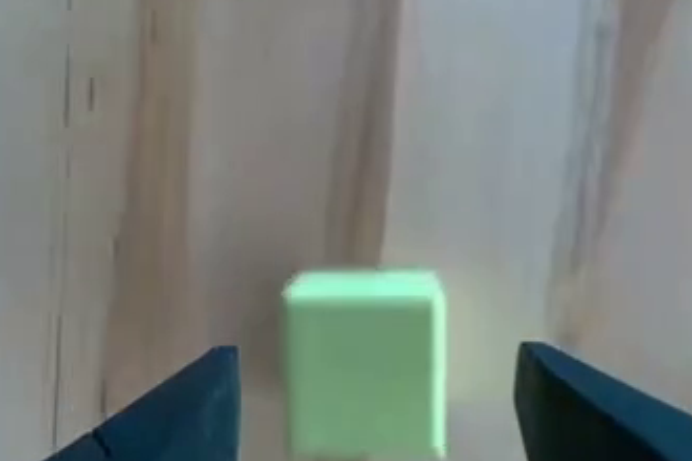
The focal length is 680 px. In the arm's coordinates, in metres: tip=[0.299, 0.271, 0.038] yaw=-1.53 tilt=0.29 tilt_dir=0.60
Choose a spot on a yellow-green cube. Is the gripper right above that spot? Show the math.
Yellow-green cube: pixel (365, 357)
Where the gripper would land: (390, 348)
Gap right in the picture ~ -0.005 m
Gap up in the picture ~ -0.002 m
Picture right, in the arm's axes = (cos(yaw), sin(yaw)) = (cos(-1.53), sin(-1.53)) = (0.041, -0.999)
Picture up, in the arm's axes = (-sin(yaw), cos(yaw)) = (0.999, 0.041)
Move = gap right * picture right + gap up * picture up = -0.005 * (0.041, -0.999) + (-0.002) * (0.999, 0.041) = (-0.002, 0.005) m
Target = tip + move = (0.299, 0.271) + (-0.002, 0.005) = (0.297, 0.276) m
Length of the move = sqrt((-0.002)**2 + 0.005**2) = 0.005 m
Lined up (within 0.02 m)? 0.005 < 0.02, so yes
